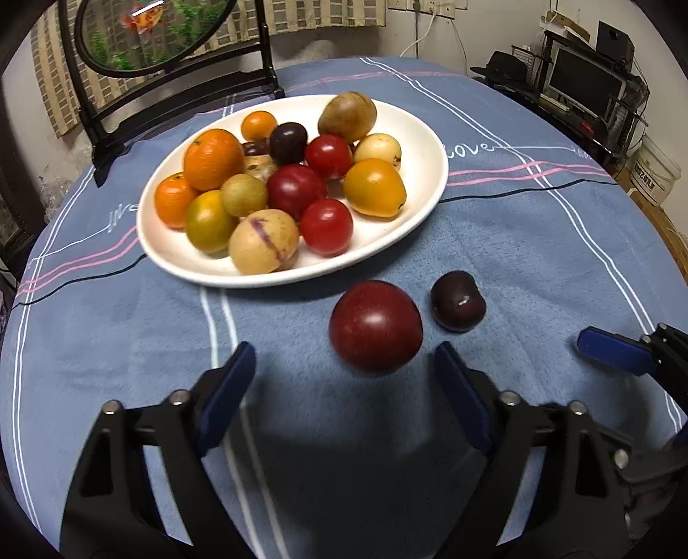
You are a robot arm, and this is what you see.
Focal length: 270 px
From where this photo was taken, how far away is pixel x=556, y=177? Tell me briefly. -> Depth: 20.4 cm.
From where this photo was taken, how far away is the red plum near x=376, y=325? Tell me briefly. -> Depth: 10.4 cm.
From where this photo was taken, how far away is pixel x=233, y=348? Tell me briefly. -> Depth: 13.4 cm.
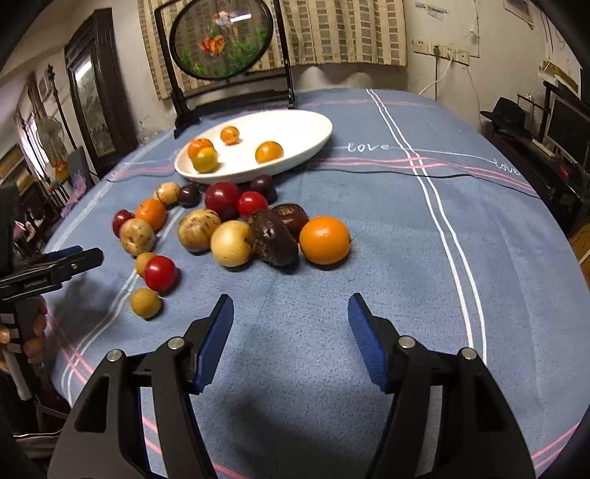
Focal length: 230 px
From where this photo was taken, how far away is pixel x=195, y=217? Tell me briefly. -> Depth: 20.4 cm.
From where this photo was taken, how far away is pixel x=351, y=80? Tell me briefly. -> Depth: 93.1 cm.
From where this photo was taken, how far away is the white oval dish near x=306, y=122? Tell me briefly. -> Depth: 36.6 cm.
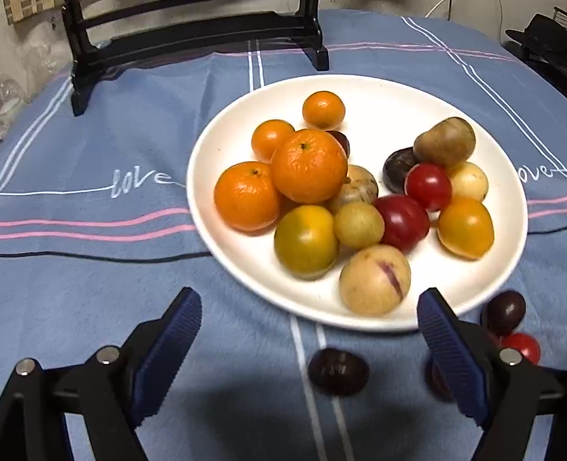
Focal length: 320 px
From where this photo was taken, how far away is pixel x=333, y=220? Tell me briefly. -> Depth: 17.0 cm.
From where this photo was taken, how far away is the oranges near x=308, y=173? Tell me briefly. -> Depth: 17.2 cm.
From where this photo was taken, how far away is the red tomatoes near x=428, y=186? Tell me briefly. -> Depth: 18.3 cm.
